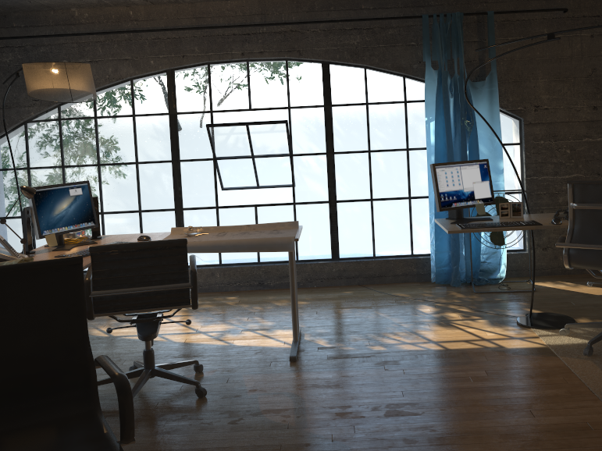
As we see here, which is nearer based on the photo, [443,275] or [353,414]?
[353,414]

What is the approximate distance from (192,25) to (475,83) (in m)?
2.46

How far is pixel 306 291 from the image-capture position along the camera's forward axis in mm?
5970

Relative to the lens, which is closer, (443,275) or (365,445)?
(365,445)

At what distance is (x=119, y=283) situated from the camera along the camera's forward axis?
142 inches

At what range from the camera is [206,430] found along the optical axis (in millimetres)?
3353

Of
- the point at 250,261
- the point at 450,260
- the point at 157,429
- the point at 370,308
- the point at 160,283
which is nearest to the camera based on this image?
the point at 157,429

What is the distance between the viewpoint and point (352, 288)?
598 cm

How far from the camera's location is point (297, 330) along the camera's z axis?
4490 mm

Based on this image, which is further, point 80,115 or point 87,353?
point 80,115

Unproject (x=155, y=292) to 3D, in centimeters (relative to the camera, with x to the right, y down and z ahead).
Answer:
(-74, 34, 361)

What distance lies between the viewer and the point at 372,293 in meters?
5.74

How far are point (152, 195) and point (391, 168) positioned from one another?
755 cm

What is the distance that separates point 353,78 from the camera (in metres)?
19.1

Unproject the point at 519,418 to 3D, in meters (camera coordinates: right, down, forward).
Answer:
(1.01, 0.89, 3.24)

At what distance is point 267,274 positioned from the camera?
6.11 metres

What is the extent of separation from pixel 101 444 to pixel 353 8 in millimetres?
4503

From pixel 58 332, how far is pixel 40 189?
2.12 m

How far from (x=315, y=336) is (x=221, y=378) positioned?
86 centimetres

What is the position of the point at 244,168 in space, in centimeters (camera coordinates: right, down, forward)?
(-161, -161, 1957)

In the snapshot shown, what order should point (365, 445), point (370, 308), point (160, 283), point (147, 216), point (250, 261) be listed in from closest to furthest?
point (365, 445), point (160, 283), point (370, 308), point (147, 216), point (250, 261)

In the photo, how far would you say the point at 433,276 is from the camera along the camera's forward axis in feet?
19.4

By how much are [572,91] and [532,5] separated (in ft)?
2.67
